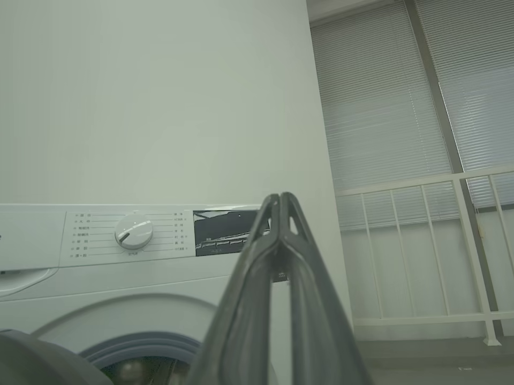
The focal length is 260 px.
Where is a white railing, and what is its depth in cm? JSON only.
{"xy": [485, 317], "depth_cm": 145.0}
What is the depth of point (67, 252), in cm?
38.2
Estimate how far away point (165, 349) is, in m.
0.407
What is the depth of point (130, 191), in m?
0.465
